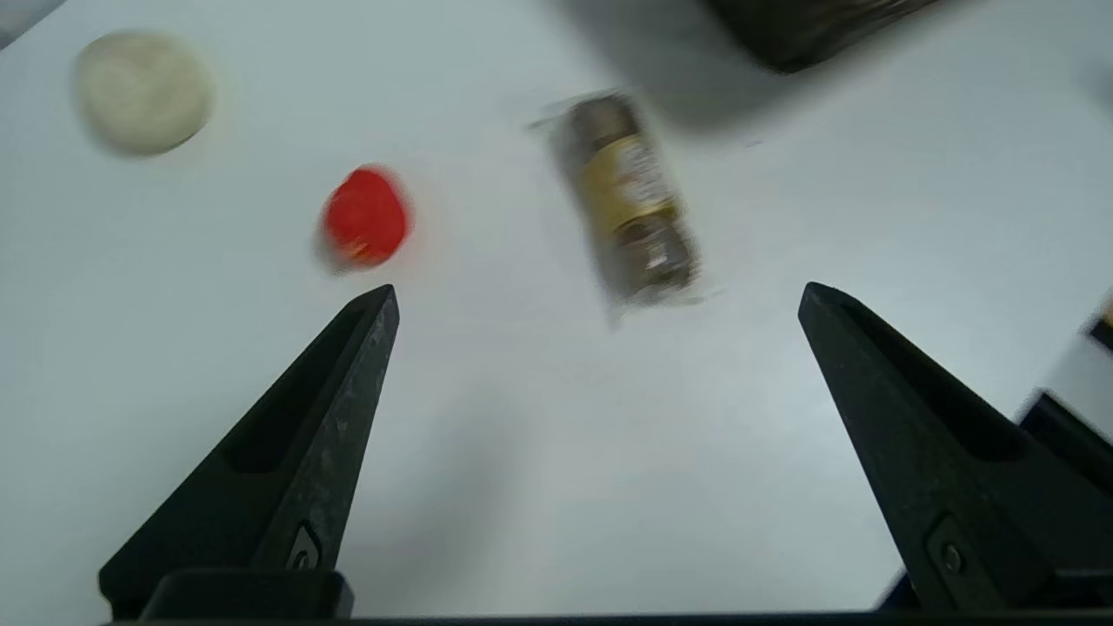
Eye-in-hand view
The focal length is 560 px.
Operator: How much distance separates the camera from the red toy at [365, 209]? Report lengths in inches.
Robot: about 11.4 inches
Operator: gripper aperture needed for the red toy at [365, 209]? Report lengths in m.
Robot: about 0.044 meters
